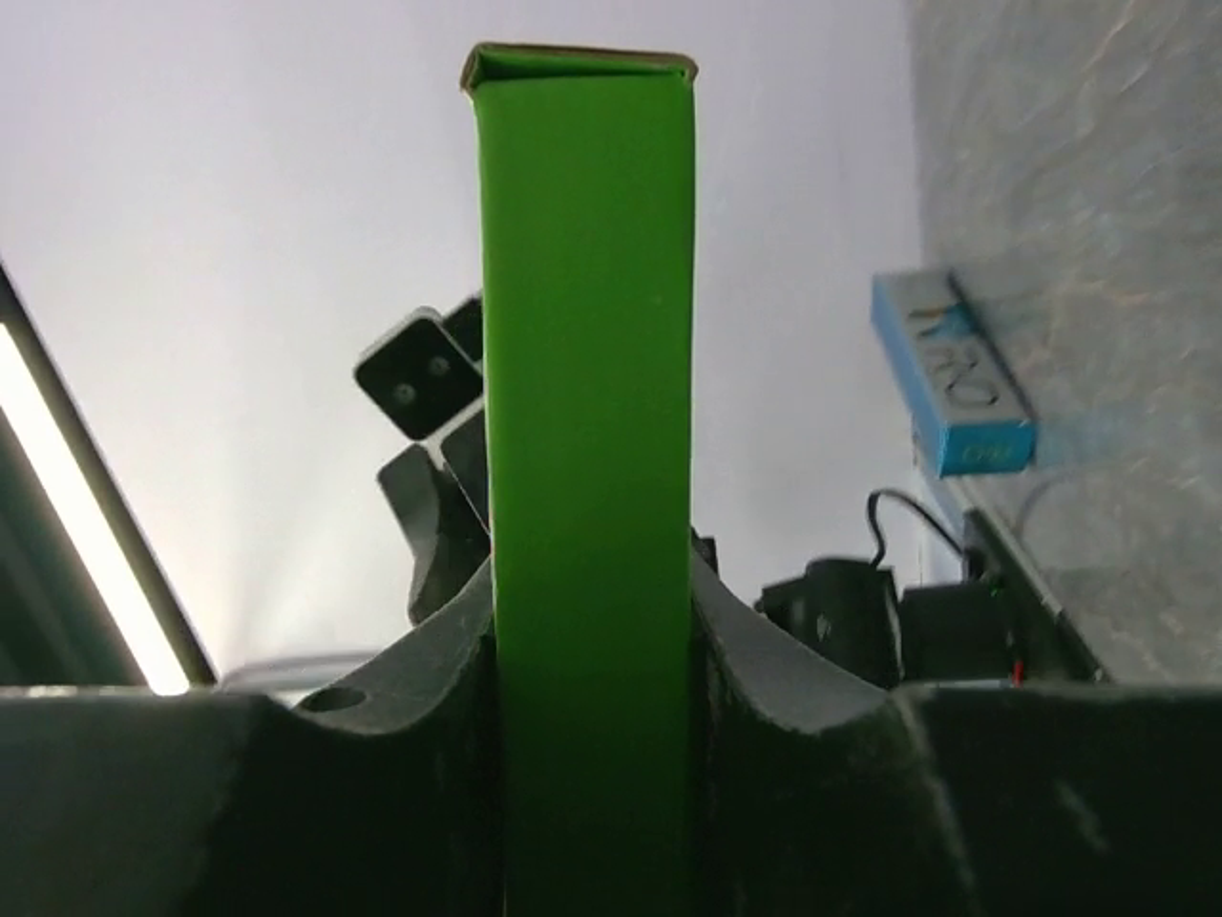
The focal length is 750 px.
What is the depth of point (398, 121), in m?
0.676
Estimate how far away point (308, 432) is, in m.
0.830
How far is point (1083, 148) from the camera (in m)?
0.296
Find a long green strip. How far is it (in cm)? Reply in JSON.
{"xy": [587, 157], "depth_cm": 8.1}
